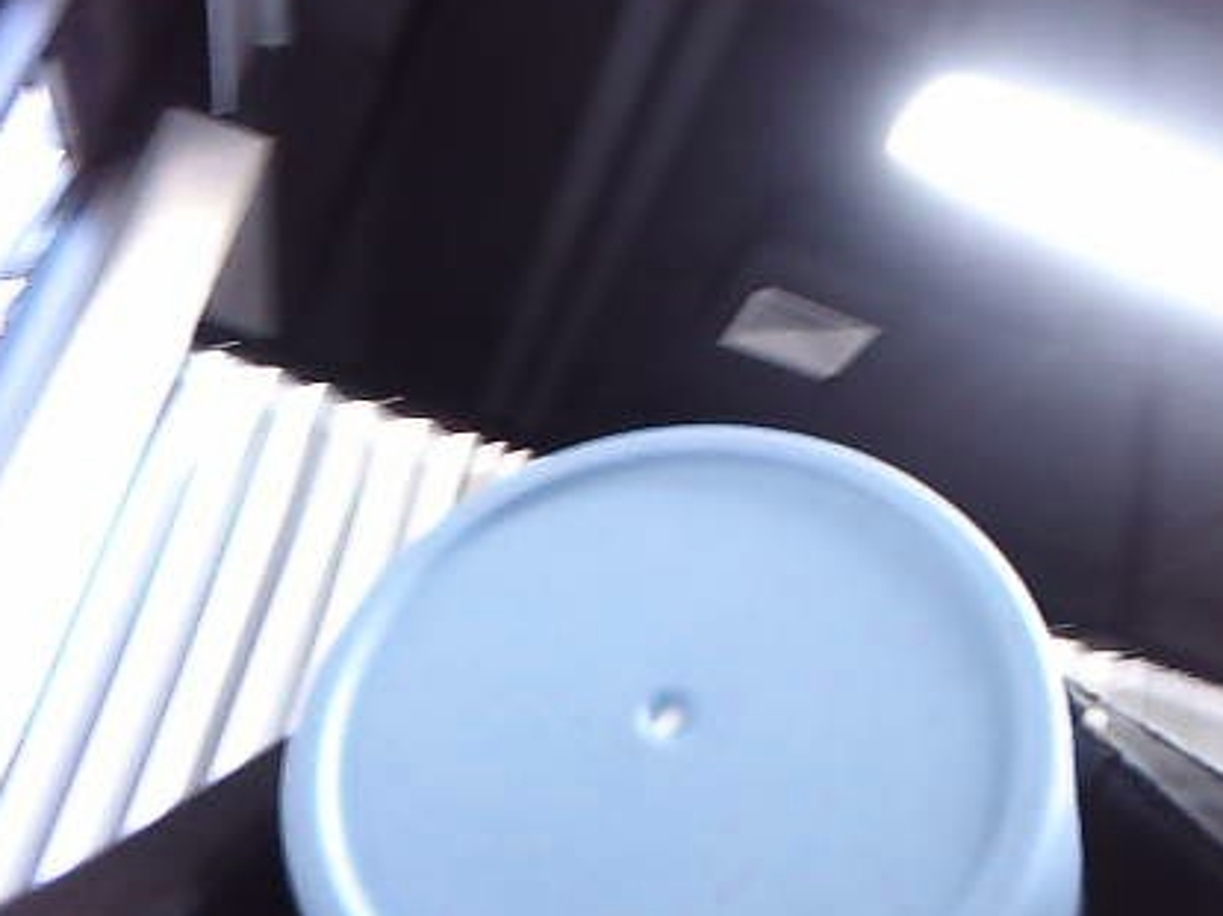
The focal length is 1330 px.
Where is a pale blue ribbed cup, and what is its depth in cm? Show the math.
Location: (682, 826)
Opposite edges: (284, 795), (1071, 795)
Size in the image = 1071 - 284 = 787 px
Physical size ≈ 5.6 cm
Depth = focal length * physical size / size in the image = 1330 * 5.6 / 787 = 9.5 cm
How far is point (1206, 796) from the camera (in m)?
0.104
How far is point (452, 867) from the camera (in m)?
0.092
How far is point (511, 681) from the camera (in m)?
0.101
